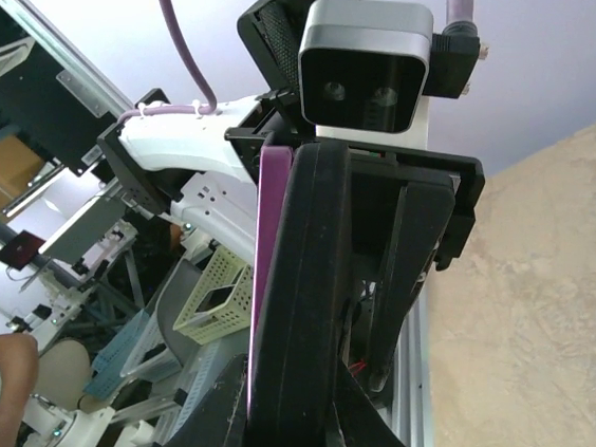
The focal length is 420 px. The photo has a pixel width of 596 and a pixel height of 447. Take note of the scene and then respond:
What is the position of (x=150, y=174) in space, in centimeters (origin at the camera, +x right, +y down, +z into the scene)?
(-17.0, -5.6, 47.2)

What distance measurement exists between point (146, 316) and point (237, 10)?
1.193 metres

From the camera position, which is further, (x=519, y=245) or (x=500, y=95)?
(x=500, y=95)

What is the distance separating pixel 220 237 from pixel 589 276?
1.327 ft

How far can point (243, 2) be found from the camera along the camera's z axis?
0.635 m

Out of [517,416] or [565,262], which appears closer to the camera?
[517,416]

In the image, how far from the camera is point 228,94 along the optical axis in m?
0.729

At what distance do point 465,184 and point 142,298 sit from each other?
3770mm

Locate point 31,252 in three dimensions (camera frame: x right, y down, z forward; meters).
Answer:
(-1.989, 0.212, 2.990)

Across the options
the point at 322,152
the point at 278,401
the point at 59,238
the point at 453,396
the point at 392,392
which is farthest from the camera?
the point at 59,238

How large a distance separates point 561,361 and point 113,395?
4.375 feet

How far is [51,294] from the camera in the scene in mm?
2959

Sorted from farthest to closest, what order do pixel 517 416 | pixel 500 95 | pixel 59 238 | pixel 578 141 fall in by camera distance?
1. pixel 59 238
2. pixel 500 95
3. pixel 578 141
4. pixel 517 416

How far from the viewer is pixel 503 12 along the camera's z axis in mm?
585

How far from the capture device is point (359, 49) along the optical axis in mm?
132

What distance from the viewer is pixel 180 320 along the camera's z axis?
37.22 inches

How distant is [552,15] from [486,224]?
29.7 cm

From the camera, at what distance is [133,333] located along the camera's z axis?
1431mm

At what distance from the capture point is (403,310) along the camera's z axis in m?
0.152

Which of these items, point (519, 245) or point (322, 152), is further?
point (519, 245)

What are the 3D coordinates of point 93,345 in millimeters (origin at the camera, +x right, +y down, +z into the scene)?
(-1684, 1000, 3313)

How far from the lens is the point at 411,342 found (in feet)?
1.767

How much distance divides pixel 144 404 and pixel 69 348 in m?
0.830
